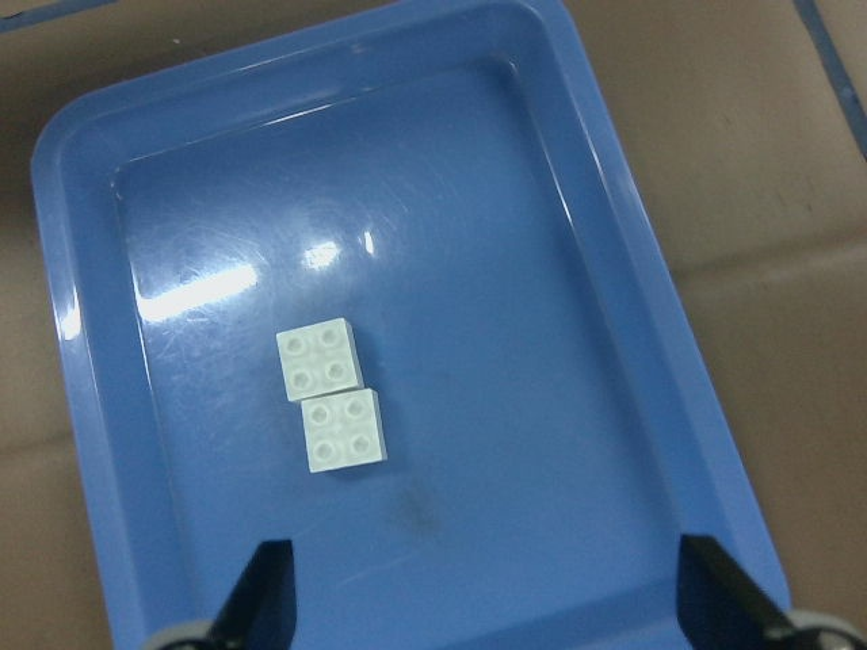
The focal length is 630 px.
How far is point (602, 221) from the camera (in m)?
0.29
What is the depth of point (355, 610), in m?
0.28
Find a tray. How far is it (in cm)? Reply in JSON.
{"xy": [404, 168], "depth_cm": 31.7}
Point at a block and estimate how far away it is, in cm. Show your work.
Position in the image: (342, 423)
Edge pixels: (305, 436), (380, 424)
Size in pixels = sqrt((380 - 305)^2 + (436 - 424)^2) = 76 px
Real size: about 3.3 cm
Distance from the camera = focal length * real size / size in pixels = 630 * 3.3 / 76 = 27.4 cm
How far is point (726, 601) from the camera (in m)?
0.12
